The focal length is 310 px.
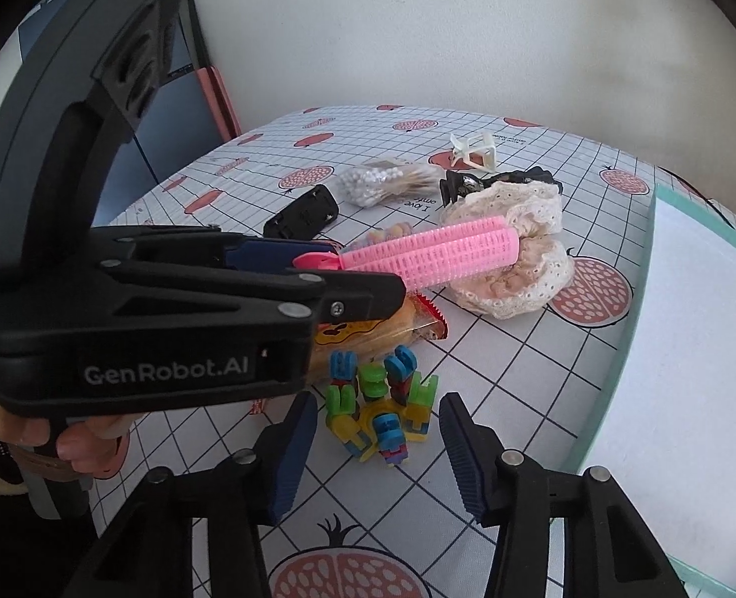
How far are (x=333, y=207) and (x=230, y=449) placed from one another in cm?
20.1

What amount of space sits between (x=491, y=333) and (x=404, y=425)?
7.3 centimetres

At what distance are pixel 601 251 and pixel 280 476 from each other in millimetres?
233

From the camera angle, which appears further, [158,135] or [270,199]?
[158,135]

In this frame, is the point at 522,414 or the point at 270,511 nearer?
the point at 270,511

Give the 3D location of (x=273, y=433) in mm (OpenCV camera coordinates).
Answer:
(-29, 41, 86)

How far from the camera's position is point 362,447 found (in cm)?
10.8

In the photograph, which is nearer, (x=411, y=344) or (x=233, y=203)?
(x=411, y=344)

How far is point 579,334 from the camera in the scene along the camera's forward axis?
137 millimetres

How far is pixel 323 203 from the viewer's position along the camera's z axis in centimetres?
24.6

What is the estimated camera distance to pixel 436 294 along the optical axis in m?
0.178

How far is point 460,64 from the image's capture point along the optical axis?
1.504 ft

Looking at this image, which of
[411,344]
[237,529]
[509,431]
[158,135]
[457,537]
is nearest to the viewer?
[237,529]

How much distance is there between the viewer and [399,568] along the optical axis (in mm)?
84

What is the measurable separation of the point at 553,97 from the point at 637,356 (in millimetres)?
495

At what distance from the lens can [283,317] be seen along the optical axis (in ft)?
0.199

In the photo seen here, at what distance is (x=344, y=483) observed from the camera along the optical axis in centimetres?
11.5

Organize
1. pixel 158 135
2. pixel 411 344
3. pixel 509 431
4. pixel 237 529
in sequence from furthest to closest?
pixel 158 135 → pixel 411 344 → pixel 509 431 → pixel 237 529

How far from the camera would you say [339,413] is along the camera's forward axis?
10.3 cm

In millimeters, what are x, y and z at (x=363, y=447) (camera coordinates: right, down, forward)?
(-2, 57, 108)

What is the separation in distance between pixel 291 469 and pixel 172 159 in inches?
65.94

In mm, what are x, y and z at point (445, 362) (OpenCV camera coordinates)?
(38, 31, 146)

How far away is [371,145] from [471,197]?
280mm
